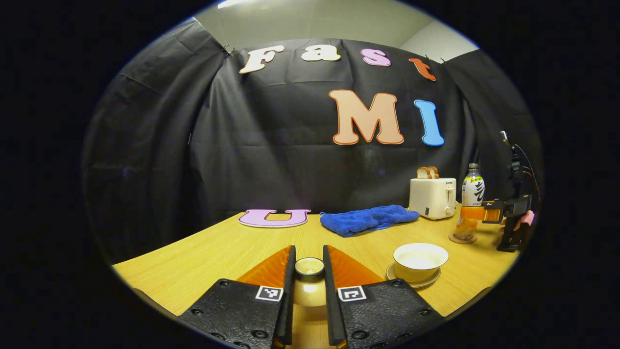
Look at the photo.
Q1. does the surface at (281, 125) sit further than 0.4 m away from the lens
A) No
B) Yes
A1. B

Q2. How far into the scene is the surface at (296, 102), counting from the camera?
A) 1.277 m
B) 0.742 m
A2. B

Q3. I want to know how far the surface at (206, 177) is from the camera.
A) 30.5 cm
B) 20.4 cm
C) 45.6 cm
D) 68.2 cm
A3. D

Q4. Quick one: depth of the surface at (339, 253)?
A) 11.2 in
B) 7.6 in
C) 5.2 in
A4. C

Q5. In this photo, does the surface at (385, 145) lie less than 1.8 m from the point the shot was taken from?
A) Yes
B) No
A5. A

